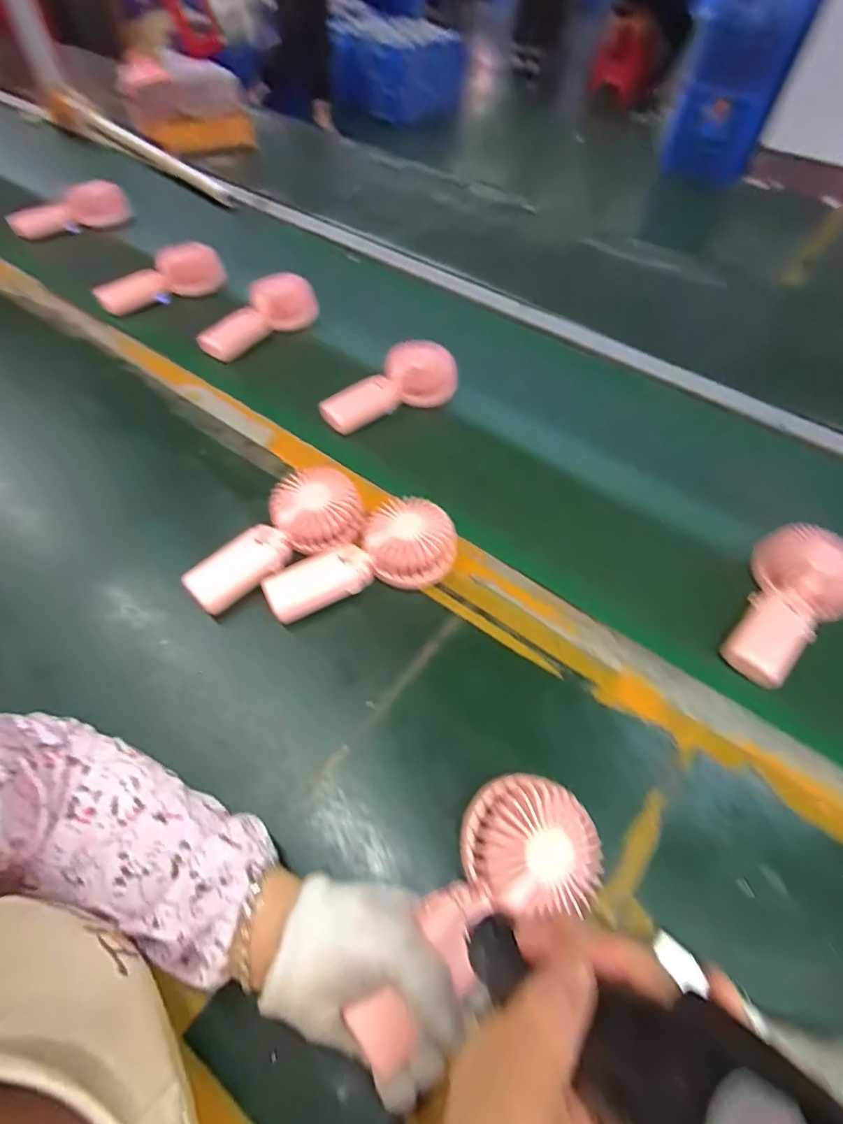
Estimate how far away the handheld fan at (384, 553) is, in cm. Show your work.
Endpoints: (261, 586), (456, 535)
True span ≈ 19.4 cm
Span in the image = √((456 − 261)² + (586 − 535)²) = 202 px
Focal length ≈ 510 px
Distance from the camera = focal length × true span / span in the image = 510 × 19.4 / 202 = 49.0 cm
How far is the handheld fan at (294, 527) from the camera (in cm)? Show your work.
Endpoints: (183, 585), (356, 488)
True span ≈ 19.4 cm
Span in the image = √((356 − 183)² + (585 − 488)²) = 198 px
Distance from the camera = focal length × true span / span in the image = 510 × 19.4 / 198 = 50.0 cm
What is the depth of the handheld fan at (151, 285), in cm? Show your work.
Endpoints: (93, 295), (222, 263)
True span ≈ 20.3 cm
Span in the image = √((222 − 93)² + (295 − 263)²) = 133 px
Distance from the camera = focal length × true span / span in the image = 510 × 20.3 / 133 = 77.8 cm
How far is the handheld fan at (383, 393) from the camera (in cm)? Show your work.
Endpoints: (318, 406), (456, 363)
True span ≈ 18.3 cm
Span in the image = √((456 − 318)² + (406 − 363)²) = 145 px
Distance from the camera = focal length × true span / span in the image = 510 × 18.3 / 145 = 64.4 cm
